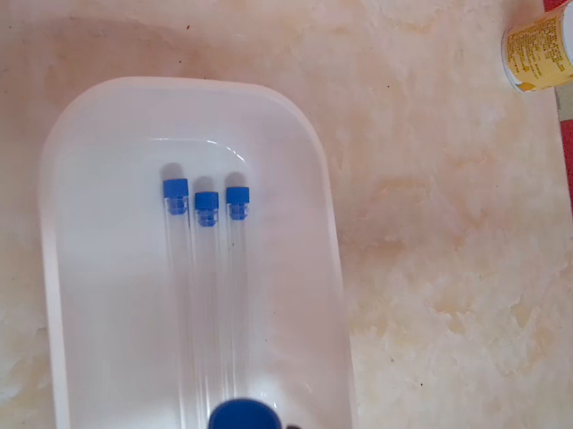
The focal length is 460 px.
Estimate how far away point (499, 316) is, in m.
0.46
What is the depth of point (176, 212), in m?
0.29
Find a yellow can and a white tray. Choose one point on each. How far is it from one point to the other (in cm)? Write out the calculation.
Yellow can: at (550, 50), depth ≈ 47.7 cm
White tray: at (139, 126), depth ≈ 26.7 cm
Offset in the image plane ≈ 40.2 cm
Depth offset = 47.7 - 26.7 = 21.0 cm
Total distance = sqrt(offset in the image plane^2 + depth offset^2) = sqrt(40.2^2 + 21.0^2) = 45.4 cm
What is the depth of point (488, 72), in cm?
50.0
